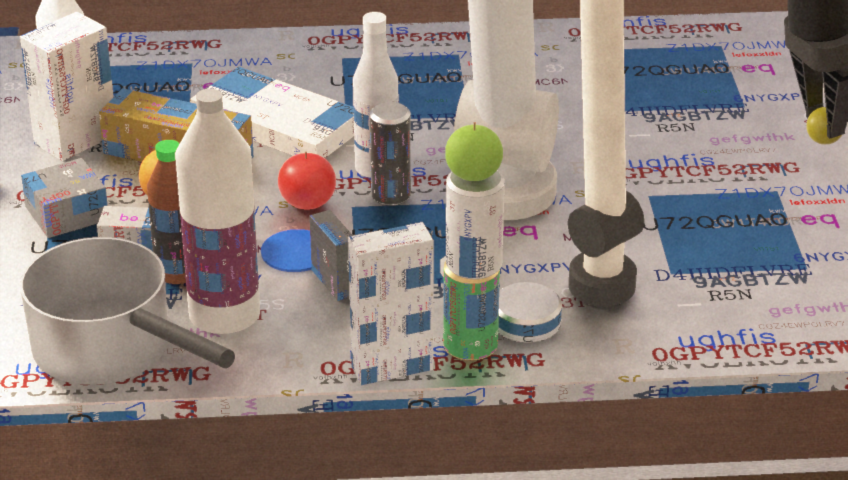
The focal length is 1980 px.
d(the box @ column 286, row 113, the can @ column 474, row 226) (m)	0.6
distance camera to the can @ column 474, row 226 (m)	2.3
measured depth of the box @ column 286, row 113 (m)	2.8
